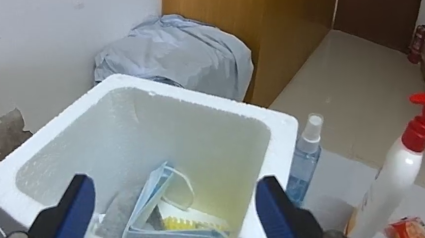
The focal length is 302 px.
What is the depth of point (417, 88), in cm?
210.0
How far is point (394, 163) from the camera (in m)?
0.22
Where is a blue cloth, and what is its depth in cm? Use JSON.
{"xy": [174, 53], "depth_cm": 127.8}
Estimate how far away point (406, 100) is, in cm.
193.9
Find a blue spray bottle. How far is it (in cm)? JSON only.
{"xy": [306, 161], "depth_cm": 30.3}
